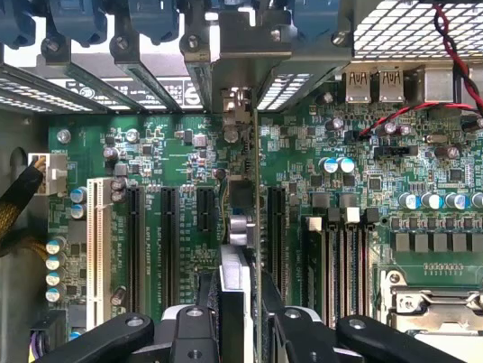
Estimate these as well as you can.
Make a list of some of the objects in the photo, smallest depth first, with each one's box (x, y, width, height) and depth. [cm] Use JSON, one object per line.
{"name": "cylindrical capacitor", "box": [421, 192, 21, 17], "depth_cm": 19.6}
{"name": "cylindrical capacitor", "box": [445, 193, 22, 17], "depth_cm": 19.6}
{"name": "cylindrical capacitor", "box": [398, 192, 19, 17], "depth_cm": 19.6}
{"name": "cylindrical capacitor", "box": [325, 117, 19, 14], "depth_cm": 19.7}
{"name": "white PCI slot", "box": [87, 178, 25, 152], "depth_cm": 19.8}
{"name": "cylindrical capacitor", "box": [337, 157, 18, 16], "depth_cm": 19.8}
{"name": "cylindrical capacitor", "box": [319, 157, 20, 16], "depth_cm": 19.9}
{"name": "black PCIe slot", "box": [267, 187, 20, 114], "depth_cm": 20.2}
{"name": "cylindrical capacitor", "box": [45, 284, 20, 18], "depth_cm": 20.4}
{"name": "cylindrical capacitor", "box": [70, 204, 17, 15], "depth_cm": 20.6}
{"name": "cylindrical capacitor", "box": [69, 187, 18, 16], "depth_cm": 20.6}
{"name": "cylindrical capacitor", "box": [46, 236, 20, 19], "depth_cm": 20.6}
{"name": "black PCIe slot", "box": [160, 187, 19, 123], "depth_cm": 20.8}

